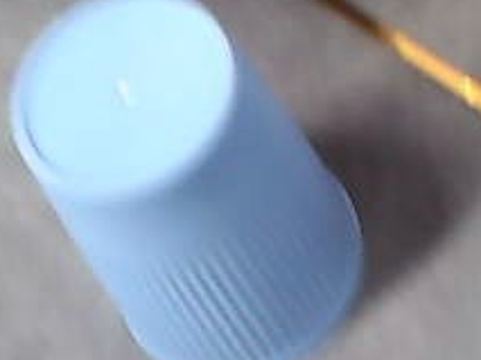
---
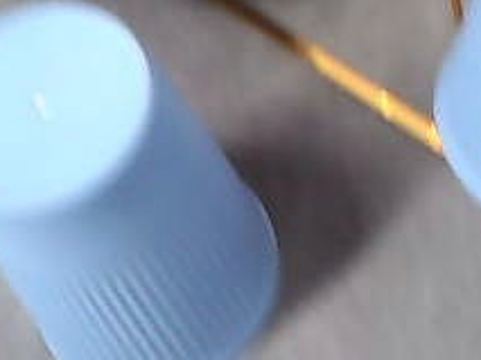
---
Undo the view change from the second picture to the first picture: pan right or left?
Right.

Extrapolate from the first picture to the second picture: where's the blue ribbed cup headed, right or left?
Left.

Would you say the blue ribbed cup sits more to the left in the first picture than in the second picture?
No.

